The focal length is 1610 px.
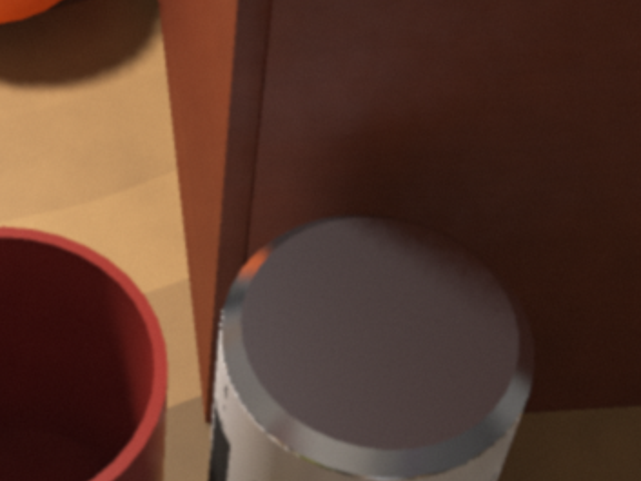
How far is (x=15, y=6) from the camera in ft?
1.690

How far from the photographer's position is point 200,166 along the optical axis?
1.408 ft

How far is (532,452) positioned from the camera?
46.5cm

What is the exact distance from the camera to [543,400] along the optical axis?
18.42 inches

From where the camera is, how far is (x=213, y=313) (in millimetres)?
416

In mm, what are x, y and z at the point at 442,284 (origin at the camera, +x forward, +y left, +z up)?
(346, -26, -9)

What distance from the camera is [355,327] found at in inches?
13.27

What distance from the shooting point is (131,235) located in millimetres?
497

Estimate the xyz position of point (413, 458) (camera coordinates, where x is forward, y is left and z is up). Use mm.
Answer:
(321, -18, -43)

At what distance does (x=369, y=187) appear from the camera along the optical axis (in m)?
0.377

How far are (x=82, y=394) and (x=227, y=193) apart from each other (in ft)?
0.271
